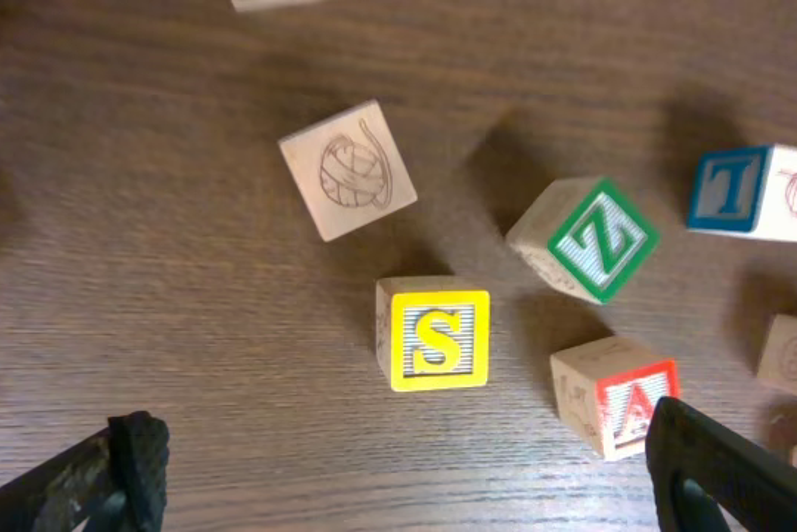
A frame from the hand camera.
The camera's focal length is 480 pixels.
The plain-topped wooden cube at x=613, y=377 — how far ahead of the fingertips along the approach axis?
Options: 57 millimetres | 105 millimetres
57 millimetres
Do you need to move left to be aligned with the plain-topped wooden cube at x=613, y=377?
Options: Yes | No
No
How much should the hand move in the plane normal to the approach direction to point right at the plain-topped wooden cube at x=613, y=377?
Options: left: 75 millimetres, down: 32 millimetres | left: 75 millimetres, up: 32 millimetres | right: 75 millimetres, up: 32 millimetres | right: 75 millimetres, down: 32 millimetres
right: 75 millimetres, down: 32 millimetres
